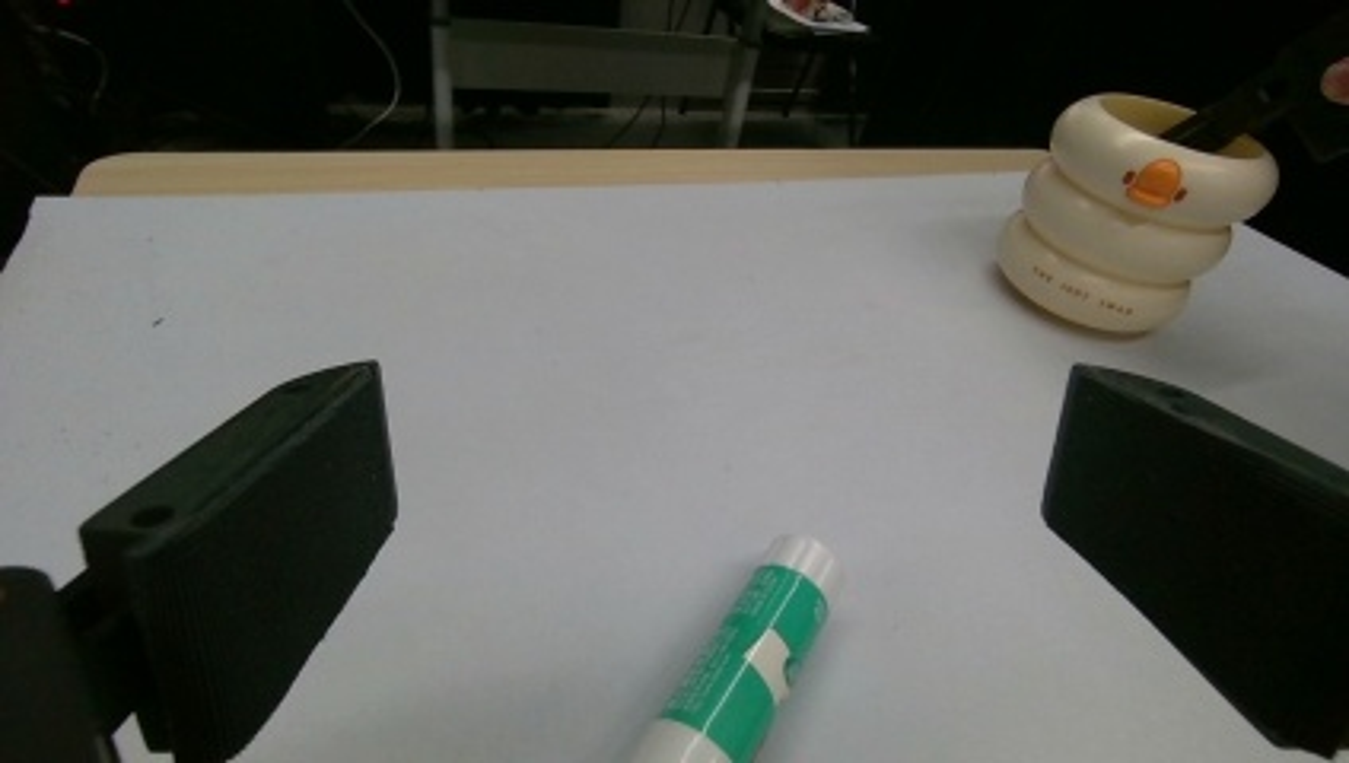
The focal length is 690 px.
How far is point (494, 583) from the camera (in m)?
0.21
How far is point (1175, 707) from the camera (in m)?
0.22
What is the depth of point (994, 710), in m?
0.21
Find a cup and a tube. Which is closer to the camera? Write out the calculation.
Cup: pixel (1134, 214), depth: about 34.0 cm
Tube: pixel (736, 669), depth: about 17.6 cm
Comparison: 17.6 < 34.0
Closer to the camera: tube
